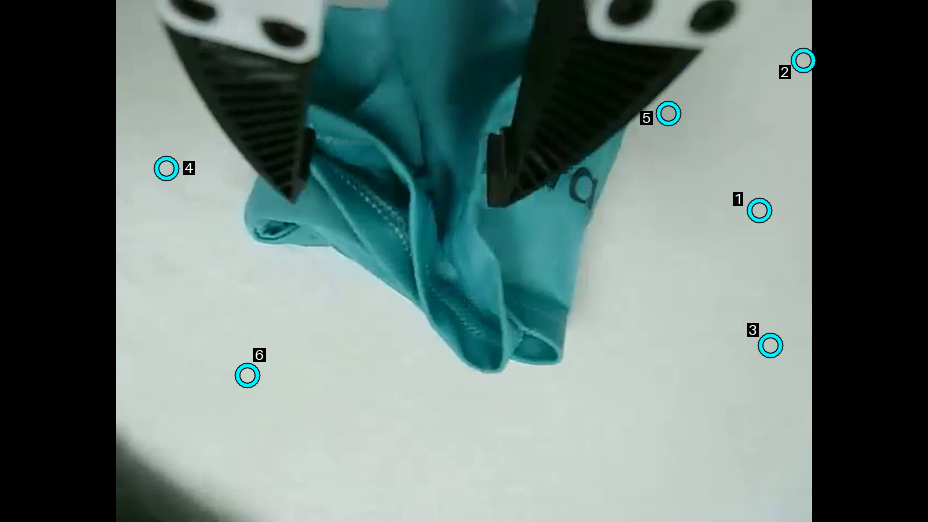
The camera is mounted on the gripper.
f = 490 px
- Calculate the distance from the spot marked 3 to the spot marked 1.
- 2.6 inches.
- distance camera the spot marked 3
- 9.4 inches.
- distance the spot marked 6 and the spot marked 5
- 8.4 inches.
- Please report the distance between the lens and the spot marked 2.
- 9.8 inches.
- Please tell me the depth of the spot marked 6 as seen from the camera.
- 7.2 inches.
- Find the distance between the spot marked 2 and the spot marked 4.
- 11.7 inches.
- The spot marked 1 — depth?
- 9.5 inches.
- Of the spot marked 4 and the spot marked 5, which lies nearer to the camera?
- The spot marked 4.
